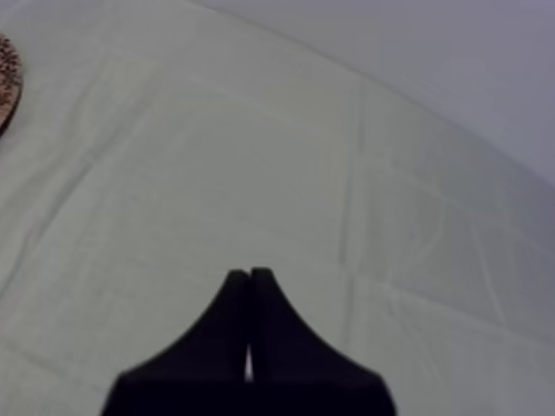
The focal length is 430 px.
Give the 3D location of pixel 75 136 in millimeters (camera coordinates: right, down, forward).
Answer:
(-186, -66, 364)

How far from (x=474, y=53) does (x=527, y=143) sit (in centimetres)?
17.5

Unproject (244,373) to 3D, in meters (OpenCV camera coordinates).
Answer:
(-0.006, 0.028, 0.069)

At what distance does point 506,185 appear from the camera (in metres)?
0.559

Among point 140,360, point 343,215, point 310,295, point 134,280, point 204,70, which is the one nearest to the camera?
point 140,360

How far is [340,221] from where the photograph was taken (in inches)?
15.43

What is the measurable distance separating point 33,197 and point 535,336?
1.595ft

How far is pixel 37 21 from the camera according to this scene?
46.9 centimetres

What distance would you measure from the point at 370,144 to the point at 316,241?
0.182 m

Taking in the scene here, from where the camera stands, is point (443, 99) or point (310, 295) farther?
point (443, 99)

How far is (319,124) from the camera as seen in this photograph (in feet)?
1.593

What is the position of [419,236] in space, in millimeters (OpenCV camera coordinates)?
(141, 28, 413)

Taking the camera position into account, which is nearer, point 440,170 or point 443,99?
point 440,170

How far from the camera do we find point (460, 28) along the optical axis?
0.527m

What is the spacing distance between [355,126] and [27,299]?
402 mm

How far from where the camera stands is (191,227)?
33.4 centimetres

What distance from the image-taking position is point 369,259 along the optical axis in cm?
37.1

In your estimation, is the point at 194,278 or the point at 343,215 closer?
the point at 194,278

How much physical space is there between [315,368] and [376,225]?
354 mm

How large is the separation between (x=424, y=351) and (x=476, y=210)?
23.4 centimetres

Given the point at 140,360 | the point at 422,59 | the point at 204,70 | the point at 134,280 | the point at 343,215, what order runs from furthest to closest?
1. the point at 422,59
2. the point at 204,70
3. the point at 343,215
4. the point at 134,280
5. the point at 140,360

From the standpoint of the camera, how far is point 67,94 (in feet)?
1.306

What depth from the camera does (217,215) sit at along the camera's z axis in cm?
35.1
